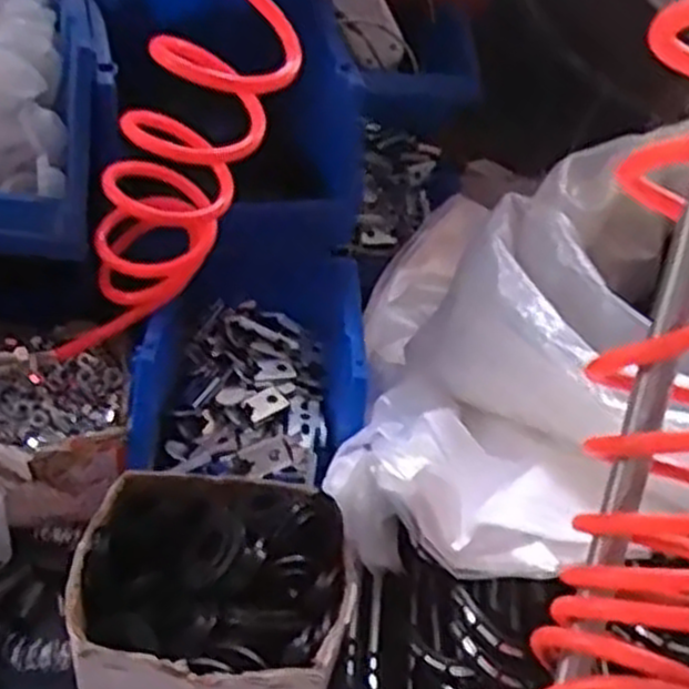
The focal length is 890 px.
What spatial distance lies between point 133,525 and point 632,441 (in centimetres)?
28.2

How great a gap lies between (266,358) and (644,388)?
35.8cm

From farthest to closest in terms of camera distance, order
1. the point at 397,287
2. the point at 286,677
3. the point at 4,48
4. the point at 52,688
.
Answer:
the point at 397,287, the point at 4,48, the point at 52,688, the point at 286,677

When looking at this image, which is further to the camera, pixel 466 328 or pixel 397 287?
pixel 397 287

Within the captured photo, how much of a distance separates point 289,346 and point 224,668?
1.123 feet

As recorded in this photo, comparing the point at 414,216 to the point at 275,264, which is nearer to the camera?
the point at 275,264

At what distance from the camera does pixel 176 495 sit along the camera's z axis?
1.695ft

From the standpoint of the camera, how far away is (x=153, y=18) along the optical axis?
73.0 centimetres

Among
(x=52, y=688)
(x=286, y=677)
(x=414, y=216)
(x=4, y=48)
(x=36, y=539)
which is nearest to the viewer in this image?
(x=286, y=677)

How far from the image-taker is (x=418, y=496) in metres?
0.48

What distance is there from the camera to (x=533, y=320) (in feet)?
1.74

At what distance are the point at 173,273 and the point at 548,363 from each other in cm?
25.5

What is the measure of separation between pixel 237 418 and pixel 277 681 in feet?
0.85

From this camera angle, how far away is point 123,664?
40.5 cm

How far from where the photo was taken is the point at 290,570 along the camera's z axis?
0.46 metres

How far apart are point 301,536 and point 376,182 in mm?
519

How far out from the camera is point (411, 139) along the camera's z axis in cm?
92.2

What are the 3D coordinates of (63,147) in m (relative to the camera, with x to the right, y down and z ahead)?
(-0.203, -0.142, 0.645)

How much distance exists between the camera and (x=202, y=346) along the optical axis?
0.71 m

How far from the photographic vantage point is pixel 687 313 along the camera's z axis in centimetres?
36.8

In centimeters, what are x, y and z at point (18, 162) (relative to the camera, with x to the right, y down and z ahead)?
(-24.3, -13.5, 65.8)

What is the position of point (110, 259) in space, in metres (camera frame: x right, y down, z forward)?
(-0.164, -0.059, 0.619)

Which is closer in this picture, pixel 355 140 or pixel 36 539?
pixel 36 539
